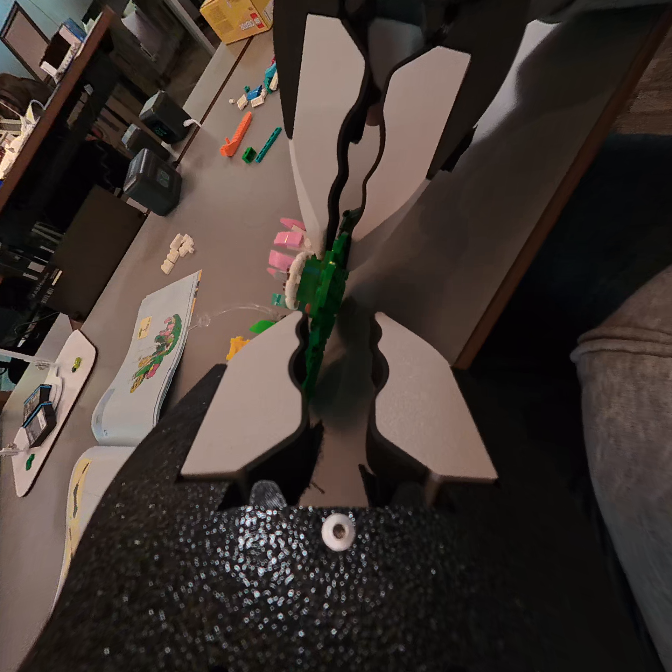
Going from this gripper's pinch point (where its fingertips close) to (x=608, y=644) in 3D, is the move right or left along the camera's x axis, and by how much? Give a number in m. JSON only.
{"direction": "right", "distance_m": 0.039}

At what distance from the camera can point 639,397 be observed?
136 mm

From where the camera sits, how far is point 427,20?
10.0 cm

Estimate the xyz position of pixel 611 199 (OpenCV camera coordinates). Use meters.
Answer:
(0.240, -0.118, 0.245)

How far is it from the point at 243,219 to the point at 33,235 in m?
1.958

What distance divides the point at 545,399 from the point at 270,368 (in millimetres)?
244

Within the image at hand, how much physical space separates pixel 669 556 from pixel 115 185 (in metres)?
1.973

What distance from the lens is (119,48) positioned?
123.50 inches

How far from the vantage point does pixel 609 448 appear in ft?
0.459

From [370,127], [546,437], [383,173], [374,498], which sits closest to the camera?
[383,173]

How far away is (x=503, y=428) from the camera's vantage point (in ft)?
0.240

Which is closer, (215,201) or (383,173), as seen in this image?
(383,173)

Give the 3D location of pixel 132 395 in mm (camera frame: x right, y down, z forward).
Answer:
(-214, 63, 297)

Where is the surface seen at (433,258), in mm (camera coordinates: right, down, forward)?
(61, -49, 176)

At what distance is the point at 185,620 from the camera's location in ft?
0.131

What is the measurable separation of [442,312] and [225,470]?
0.139 meters

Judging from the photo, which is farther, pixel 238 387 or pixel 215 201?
pixel 215 201

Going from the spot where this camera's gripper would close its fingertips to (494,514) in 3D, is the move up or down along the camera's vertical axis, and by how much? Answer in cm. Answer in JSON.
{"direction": "down", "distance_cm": 4.5}

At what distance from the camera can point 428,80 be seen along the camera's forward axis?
10.7 cm

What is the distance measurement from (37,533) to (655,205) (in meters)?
0.710

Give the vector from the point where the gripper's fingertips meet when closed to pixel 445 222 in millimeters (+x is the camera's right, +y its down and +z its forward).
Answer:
(69, -63, 36)

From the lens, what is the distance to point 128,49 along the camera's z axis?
325.7cm

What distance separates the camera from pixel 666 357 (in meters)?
0.135

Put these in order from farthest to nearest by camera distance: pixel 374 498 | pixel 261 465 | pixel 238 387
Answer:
pixel 374 498 > pixel 238 387 > pixel 261 465

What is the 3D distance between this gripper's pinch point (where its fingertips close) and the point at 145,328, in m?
0.327

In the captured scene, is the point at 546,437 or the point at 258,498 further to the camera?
the point at 546,437

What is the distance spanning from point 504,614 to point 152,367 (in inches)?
13.77
